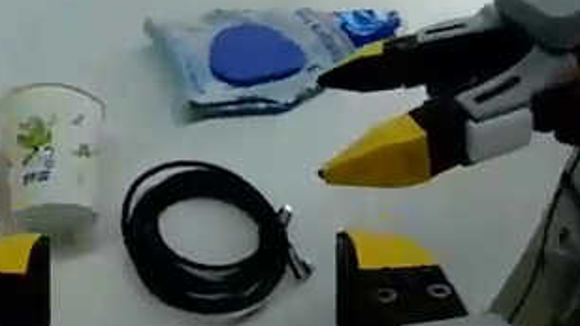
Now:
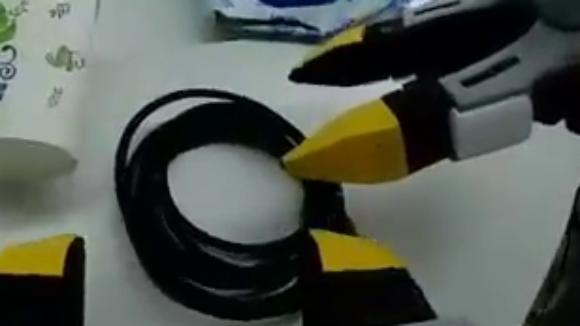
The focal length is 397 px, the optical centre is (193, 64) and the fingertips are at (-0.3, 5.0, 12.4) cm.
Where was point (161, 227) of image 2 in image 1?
[155, 256]
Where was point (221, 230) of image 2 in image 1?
[198, 256]
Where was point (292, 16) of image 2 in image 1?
[255, 94]
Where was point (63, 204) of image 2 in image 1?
[88, 243]
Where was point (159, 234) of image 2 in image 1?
[154, 261]
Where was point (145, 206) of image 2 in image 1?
[144, 242]
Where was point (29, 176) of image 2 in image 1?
[66, 226]
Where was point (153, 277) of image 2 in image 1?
[152, 294]
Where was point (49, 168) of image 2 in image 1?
[79, 220]
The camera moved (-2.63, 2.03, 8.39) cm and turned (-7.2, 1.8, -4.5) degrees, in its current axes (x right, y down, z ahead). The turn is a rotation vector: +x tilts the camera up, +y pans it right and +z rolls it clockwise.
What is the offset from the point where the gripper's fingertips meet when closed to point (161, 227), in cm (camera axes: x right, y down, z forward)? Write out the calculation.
Match in image 1: (155, 256)
Lens distortion: too large to triangulate
Estimated depth ≈ 15.4 cm
Right of the camera ≈ -1.3 cm
Down from the camera ≈ 6.7 cm
Offset = (right, down, depth) - fingertips = (-1.3, 6.7, 15.4) - (-0.3, 5.0, 12.4) = (-1.0, 1.7, 3.0) cm
If I closed now, would that point be between the fingertips? no
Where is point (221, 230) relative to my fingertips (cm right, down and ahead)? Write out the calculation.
Match in image 1: (198, 256)
Lens distortion: noticeable, but triangulation still works here
With the camera's turn undone = (198, 256) rotated by (7.2, -1.8, 4.5) degrees = (173, 197)
Parallax in x = 173 - 221 = -48 px
Pixels from centre = 173 - 193 = -20 px
Depth = (focal length · move right - pixels from centre · move ahead) / parallax = (397 · (-2.63) - (-20) · 8.39) / (-48) = (-1044.11 - (-167.8)) / (-48) = -876.31 / (-48) = 18.3 cm
Right of the camera ≈ 1.3 cm
Down from the camera ≈ 8.1 cm
Offset = (right, down, depth) - fingertips = (1.3, 8.1, 18.3) - (-0.3, 5.0, 12.4) = (1.6, 3.1, 5.9) cm
If I closed now, would that point be between the fingertips? no
